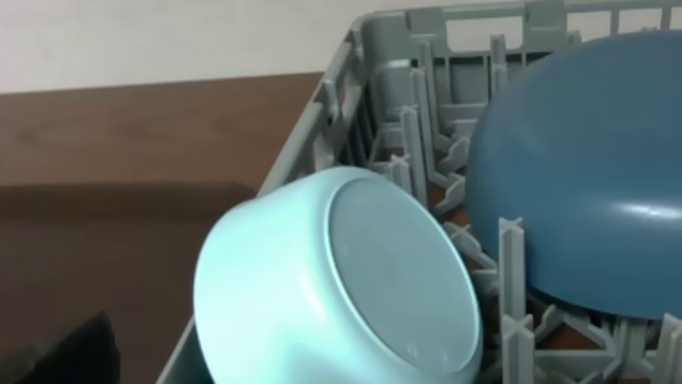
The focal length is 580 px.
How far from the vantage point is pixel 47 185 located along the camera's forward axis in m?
0.491

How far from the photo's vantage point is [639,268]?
21.6cm

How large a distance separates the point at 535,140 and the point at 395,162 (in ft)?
0.529

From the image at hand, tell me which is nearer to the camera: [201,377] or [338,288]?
[338,288]

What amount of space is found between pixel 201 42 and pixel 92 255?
0.963 feet

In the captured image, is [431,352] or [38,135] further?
[38,135]

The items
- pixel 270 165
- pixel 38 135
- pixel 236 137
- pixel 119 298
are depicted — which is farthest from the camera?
pixel 38 135

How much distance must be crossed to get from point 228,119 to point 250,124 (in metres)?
0.027

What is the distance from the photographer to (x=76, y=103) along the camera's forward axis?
0.659 m

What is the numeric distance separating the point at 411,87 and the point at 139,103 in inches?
12.69

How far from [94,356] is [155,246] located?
0.330 meters

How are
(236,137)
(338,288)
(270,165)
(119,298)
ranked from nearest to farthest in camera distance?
(338,288) → (119,298) → (270,165) → (236,137)

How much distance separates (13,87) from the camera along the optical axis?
27.91 inches

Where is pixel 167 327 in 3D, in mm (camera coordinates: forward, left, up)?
(351, 95, -75)

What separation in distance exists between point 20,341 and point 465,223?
0.877 ft

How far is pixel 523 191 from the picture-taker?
24.9 cm

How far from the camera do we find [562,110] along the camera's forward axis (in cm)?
27.0

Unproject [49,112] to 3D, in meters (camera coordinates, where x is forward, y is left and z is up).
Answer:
(0.652, 0.301, 0.085)

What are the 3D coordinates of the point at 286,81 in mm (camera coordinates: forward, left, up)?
(619, 55, 117)

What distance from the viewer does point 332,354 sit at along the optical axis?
0.591 ft

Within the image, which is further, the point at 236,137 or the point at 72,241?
the point at 236,137

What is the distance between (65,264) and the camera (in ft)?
1.371

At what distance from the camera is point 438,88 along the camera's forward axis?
46.5 centimetres
